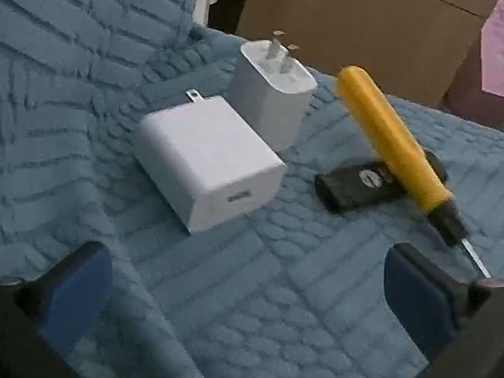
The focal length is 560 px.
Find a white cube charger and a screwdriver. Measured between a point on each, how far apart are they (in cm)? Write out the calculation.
White cube charger: pixel (206, 160), depth ≈ 24.1 cm
Screwdriver: pixel (356, 89), depth ≈ 30.2 cm
Difference across the image ≈ 8.4 cm
Depth difference = 30.2 - 24.1 = 6.1 cm
Total distance = √(difference across the image² + depth difference²) = √(8.4² + 6.1²) = 10.4 cm
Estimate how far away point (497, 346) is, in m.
0.076
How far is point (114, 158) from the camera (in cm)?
26.1
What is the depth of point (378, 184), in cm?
28.5
